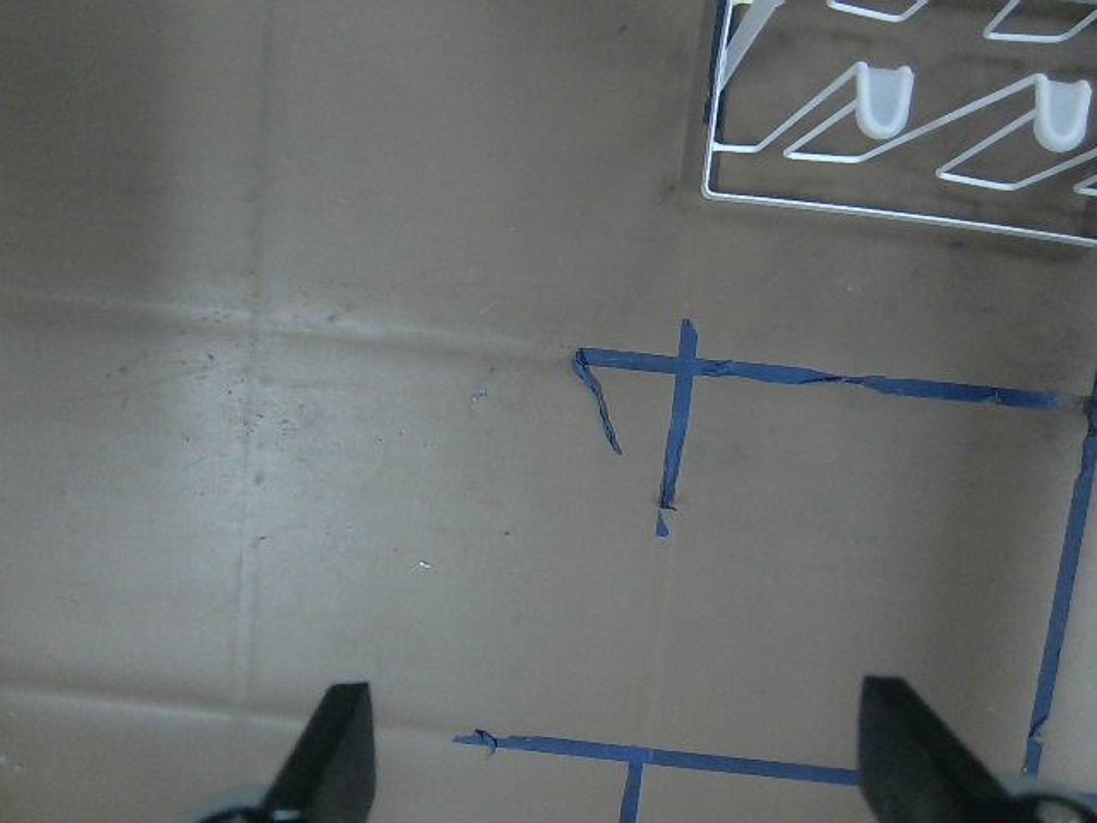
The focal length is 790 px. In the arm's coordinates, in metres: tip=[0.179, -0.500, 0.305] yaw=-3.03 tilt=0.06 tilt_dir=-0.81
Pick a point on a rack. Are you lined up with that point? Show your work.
Rack: pixel (893, 156)
Spot straight below the gripper: (592, 485)
Error right in the picture ≈ 0.171 m
Error up in the picture ≈ 0.185 m
Picture right, in the arm's axes = (cos(yaw), sin(yaw)) = (cos(-3.03), sin(-3.03)) = (-0.994, -0.111)
Picture up, in the arm's axes = (-sin(yaw), cos(yaw)) = (0.111, -0.994)
Move = error right × picture right + error up × picture up = 0.171 × (-0.994, -0.111) + 0.185 × (0.111, -0.994) = (-0.149, -0.203) m
New position = tip + move = (0.179, -0.500) + (-0.149, -0.203) = (0.030, -0.703) m
Distance to move = √((-0.149)² + (-0.203)²) = 0.252 m
Lined up (within 0.02 m)? 0.252 ≥ 0.02, so no
